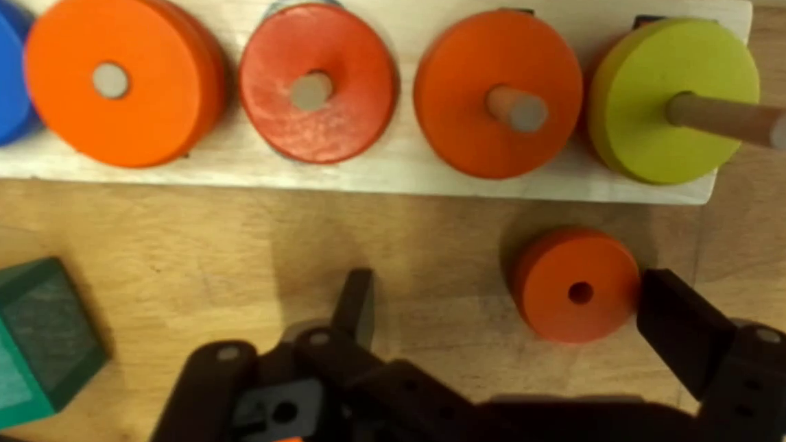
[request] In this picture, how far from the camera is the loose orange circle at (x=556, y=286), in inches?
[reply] Estimated at 5.8 in.
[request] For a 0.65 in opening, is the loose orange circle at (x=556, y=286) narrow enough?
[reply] no
